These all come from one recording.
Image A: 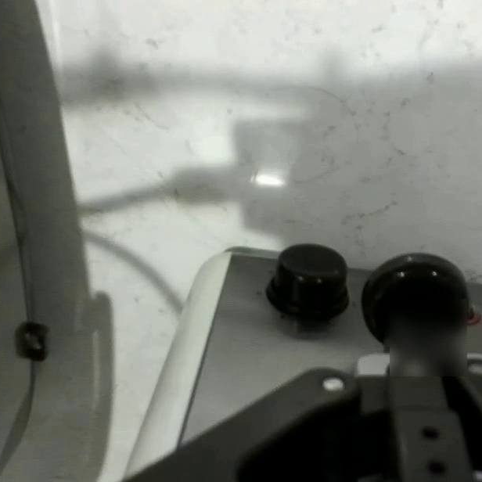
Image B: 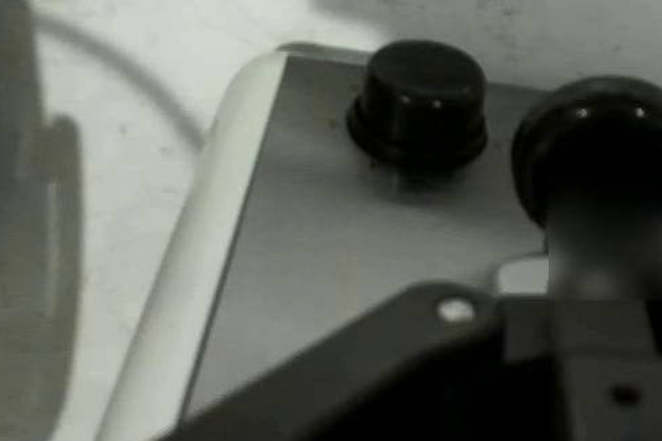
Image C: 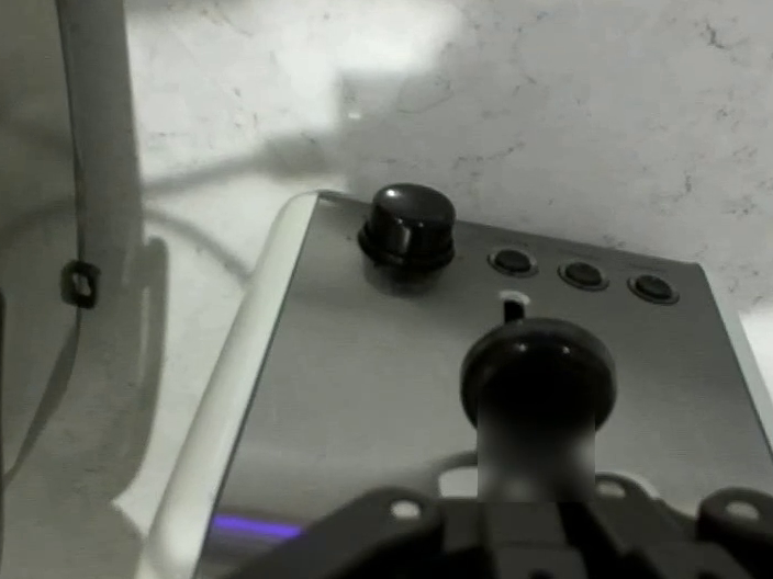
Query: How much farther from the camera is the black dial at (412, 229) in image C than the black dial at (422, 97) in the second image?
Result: 37 millimetres.
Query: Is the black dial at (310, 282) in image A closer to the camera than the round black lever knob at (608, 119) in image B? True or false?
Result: False.
